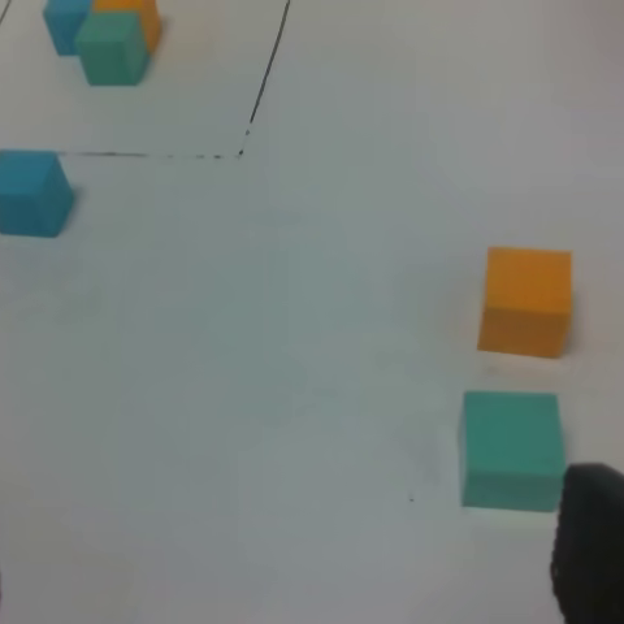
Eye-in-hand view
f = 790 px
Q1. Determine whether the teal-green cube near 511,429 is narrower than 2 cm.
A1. No

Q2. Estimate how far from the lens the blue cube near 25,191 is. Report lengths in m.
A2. 0.482

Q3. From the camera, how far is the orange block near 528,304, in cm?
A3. 38.7

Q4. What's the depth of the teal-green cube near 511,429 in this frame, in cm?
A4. 35.1

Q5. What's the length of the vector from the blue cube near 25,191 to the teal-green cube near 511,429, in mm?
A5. 308

